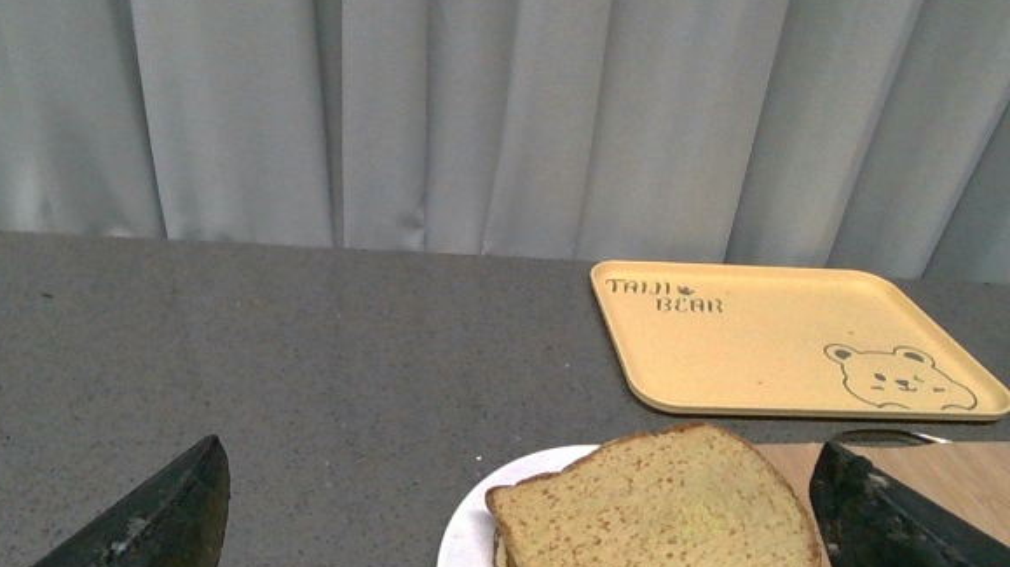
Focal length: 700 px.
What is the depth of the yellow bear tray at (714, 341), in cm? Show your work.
True span ≈ 31.7 cm
Edge pixels: (610, 335), (961, 348)
Apparent span = √((961 - 610)² + (348 - 335)²) = 351 px
Depth = focal length · true span / apparent span = 700 · 31.7 / 351 = 63.2 cm
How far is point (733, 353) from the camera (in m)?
0.598
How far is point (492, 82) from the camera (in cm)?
63.9
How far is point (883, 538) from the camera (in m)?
0.084
